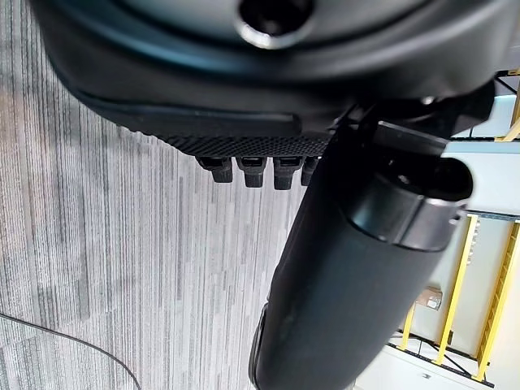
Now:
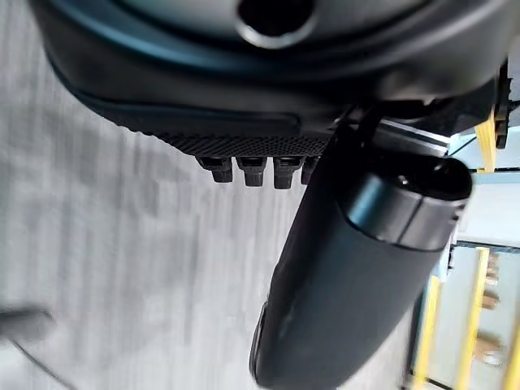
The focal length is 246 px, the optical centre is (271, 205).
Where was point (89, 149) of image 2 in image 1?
[70, 119]
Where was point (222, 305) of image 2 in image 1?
[202, 267]
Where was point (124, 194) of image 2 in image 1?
[107, 164]
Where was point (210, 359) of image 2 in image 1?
[194, 313]
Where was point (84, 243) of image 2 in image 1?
[72, 212]
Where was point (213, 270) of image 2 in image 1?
[193, 235]
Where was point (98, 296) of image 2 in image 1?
[90, 261]
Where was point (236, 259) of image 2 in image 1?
[213, 225]
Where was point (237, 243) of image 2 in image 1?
[214, 210]
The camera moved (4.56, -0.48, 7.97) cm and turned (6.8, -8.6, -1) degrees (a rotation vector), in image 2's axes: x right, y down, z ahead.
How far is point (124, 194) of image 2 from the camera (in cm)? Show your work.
In image 1: (107, 164)
Lens distortion: small
Without the rotation = (107, 164) rotated by (-6.8, 8.6, 1) degrees = (158, 193)
Disparity in x = 158 − 124 = 34 px
Pixels from centre = 158 − 271 = -113 px
Depth = (focal length × move right − pixels from centre × move ahead) ÷ disparity = (246 × 4.56 − (-113) × 7.97) ÷ 34 = (1121.76 − (-900.61)) ÷ 34 = 2022.37 ÷ 34 = 59.5 cm
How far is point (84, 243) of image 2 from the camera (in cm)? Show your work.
In image 1: (72, 212)
Lens distortion: small
Without the rotation = (72, 212) rotated by (-6.8, 8.6, 1) degrees = (125, 236)
Disparity in x = 125 − 84 = 41 px
Pixels from centre = 125 − 271 = -146 px
Depth = (focal length × move right − pixels from centre × move ahead) ÷ disparity = (246 × 4.56 − (-146) × 7.97) ÷ 41 = (1121.76 − (-1163.62)) ÷ 41 = 2285.38 ÷ 41 = 55.7 cm
